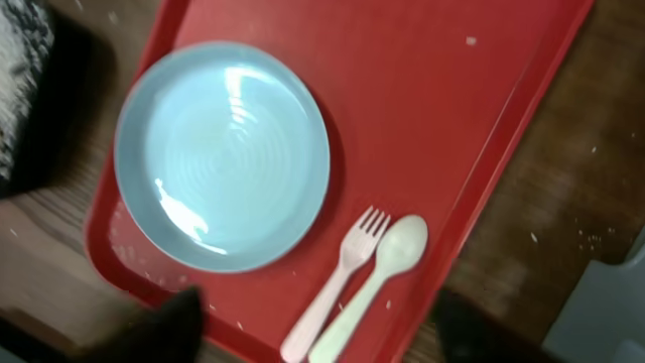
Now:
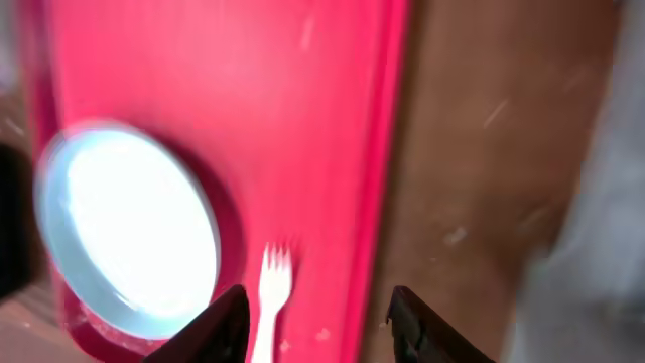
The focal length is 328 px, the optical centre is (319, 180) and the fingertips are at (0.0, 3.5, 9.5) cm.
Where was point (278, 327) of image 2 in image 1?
[350, 288]
